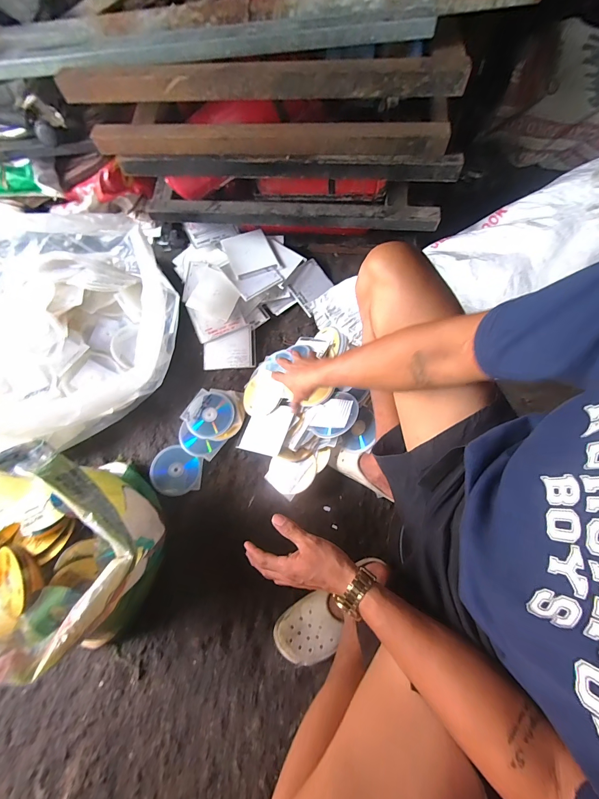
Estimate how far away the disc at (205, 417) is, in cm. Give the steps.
Opposite edges: (180, 416), (236, 416)
Actual span ≈ 14.2 cm
Span in pixels = 236 − 180 = 56 px
Focal length ≈ 320 px
Depth = focal length × actual span / span in pixels = 320 × 14.2 / 56 = 81.1 cm
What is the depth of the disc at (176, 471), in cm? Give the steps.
Opposite edges: (148, 470), (202, 470)
Actual span ≈ 13.2 cm
Span in pixels = 202 − 148 = 54 px
Depth = focal length × actual span / span in pixels = 320 × 13.2 / 54 = 78.2 cm
